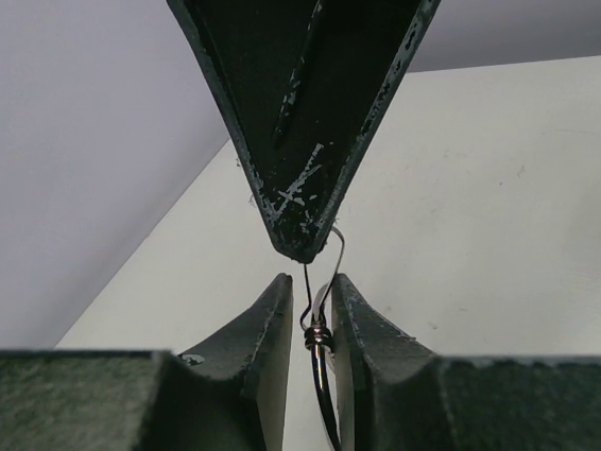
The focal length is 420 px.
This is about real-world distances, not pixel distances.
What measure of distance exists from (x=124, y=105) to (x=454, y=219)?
54.4 cm

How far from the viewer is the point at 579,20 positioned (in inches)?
20.89

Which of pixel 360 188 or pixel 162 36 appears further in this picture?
pixel 162 36

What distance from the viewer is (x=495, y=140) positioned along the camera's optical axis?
1.584 ft

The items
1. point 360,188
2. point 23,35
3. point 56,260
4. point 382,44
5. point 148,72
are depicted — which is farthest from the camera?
point 148,72

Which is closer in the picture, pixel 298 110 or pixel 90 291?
pixel 298 110

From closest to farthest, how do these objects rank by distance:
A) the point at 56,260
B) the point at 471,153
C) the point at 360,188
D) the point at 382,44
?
the point at 382,44
the point at 471,153
the point at 360,188
the point at 56,260

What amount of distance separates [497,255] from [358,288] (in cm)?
14.0

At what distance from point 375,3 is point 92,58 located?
2.186 feet

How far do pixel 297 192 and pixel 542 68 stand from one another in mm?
551

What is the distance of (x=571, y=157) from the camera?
417 mm

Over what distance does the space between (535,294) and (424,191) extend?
0.178 metres

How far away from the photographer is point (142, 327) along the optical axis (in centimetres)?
56.0

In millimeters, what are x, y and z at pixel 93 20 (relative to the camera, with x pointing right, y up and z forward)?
(-309, 307, 632)

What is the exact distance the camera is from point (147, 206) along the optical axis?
732mm

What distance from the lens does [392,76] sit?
0.335ft

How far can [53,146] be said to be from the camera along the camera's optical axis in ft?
2.018

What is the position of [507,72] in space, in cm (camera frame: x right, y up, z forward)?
(28.0, 20.8, 55.5)

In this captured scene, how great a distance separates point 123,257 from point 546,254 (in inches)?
24.55

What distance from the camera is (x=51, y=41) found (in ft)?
1.955

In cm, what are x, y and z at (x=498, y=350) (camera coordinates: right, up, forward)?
(16.2, -10.2, 33.2)

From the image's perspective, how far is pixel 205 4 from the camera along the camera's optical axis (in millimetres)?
107

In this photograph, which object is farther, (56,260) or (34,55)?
(56,260)
